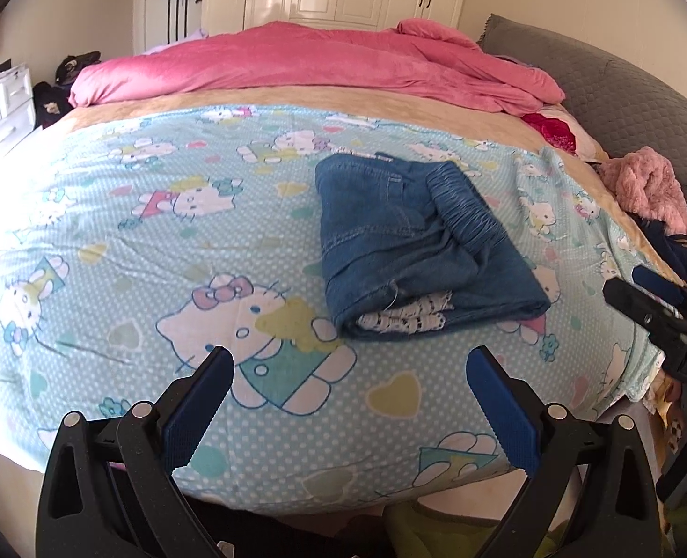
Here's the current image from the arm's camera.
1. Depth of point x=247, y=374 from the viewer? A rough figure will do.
16 centimeters
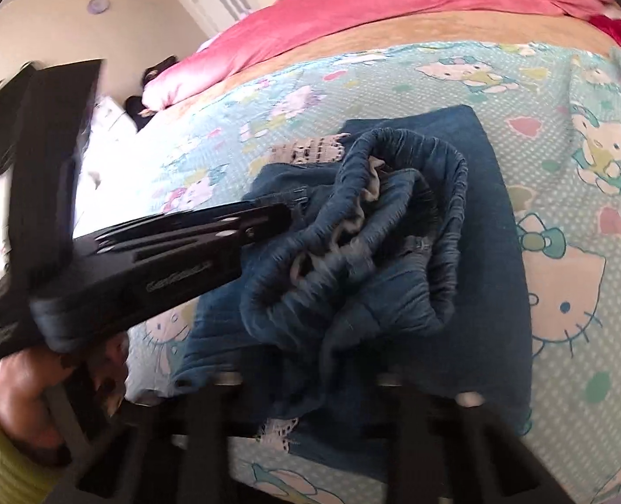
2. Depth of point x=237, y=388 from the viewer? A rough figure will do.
8 centimeters
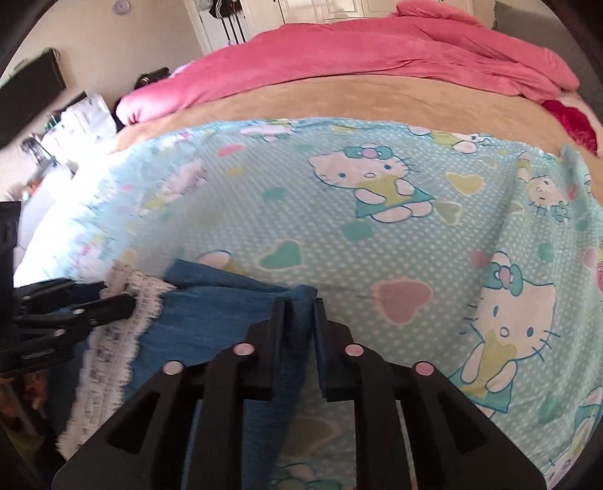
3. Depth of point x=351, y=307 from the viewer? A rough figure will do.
13 centimeters
